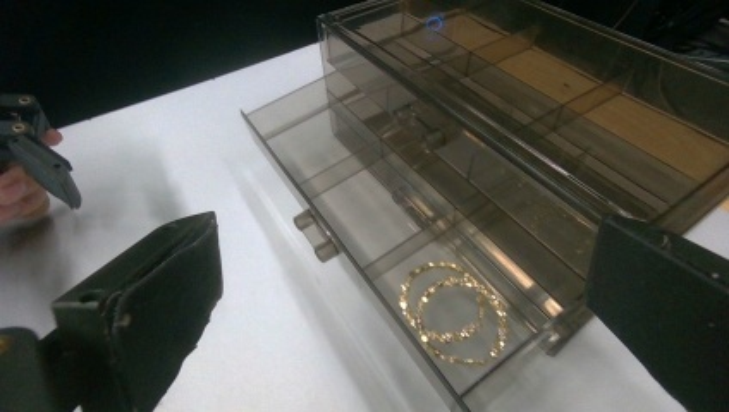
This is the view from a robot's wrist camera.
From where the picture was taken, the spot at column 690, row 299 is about 6.5 cm away.
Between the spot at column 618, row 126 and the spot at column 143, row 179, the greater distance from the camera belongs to the spot at column 143, row 179.
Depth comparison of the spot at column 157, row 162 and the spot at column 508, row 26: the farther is the spot at column 157, row 162.
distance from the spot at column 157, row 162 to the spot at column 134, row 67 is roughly 18.7 cm
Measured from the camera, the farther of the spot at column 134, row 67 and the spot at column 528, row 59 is the spot at column 134, row 67.
